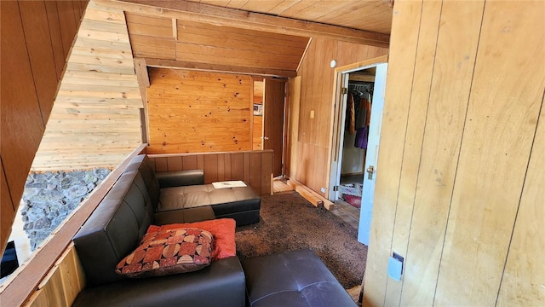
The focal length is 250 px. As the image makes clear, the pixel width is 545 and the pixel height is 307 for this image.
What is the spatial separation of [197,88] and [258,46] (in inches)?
51.5

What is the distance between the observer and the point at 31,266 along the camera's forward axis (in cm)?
94

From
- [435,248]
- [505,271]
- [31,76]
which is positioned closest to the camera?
[31,76]

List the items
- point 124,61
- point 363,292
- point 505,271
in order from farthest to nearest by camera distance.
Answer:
1. point 124,61
2. point 363,292
3. point 505,271

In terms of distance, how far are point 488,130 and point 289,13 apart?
1534 millimetres

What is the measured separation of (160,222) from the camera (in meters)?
2.15

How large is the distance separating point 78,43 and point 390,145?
363 centimetres

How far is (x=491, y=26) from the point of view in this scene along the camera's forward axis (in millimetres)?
750

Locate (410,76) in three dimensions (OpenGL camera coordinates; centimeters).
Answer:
(57, 32, -101)

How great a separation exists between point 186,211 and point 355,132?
363cm

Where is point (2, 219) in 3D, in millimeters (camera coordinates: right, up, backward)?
(-587, -143, -534)

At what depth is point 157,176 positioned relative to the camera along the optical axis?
308cm

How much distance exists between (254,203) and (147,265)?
5.44 feet

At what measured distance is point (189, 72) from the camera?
166 inches

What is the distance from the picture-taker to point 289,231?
2.81 m

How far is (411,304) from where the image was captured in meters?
1.06

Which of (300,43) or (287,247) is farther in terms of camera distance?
(300,43)

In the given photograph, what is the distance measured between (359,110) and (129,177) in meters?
3.72

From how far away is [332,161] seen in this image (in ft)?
11.6

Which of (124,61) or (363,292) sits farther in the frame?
(124,61)

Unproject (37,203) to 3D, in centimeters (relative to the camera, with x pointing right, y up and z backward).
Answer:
(-443, -94, -464)

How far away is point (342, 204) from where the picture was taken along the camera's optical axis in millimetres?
3650

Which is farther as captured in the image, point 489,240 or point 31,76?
point 489,240
